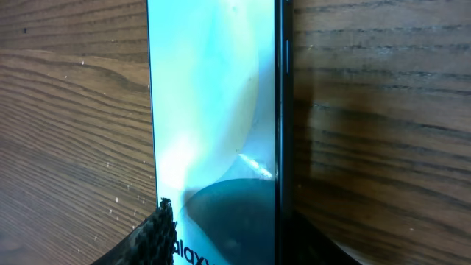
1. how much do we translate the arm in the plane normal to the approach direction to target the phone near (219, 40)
Left by 0.6 centimeters; up by 6.5 centimeters
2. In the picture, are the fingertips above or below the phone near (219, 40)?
Below
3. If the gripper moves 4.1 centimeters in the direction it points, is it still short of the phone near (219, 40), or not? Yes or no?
No
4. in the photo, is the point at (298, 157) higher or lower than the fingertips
Higher
